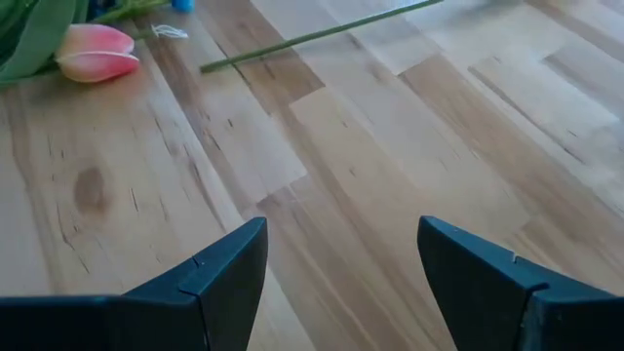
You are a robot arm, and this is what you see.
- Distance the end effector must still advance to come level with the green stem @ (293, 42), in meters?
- 0.153 m.
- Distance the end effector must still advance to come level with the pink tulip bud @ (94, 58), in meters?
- 0.116 m.
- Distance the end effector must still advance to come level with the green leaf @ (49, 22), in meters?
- 0.103 m.
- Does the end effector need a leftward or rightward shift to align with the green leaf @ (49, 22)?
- Left.
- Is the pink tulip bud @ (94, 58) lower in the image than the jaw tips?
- No.
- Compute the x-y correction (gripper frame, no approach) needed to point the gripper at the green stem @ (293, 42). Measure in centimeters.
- 2.9 cm to the left / 6.7 cm up.
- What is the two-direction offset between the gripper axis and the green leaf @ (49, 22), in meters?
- 0.165 m to the left / 0.075 m up.
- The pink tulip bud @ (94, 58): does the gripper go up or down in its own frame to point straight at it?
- Up.
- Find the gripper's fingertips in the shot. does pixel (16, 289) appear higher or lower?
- Lower.
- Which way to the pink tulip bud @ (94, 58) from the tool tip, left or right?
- Left.
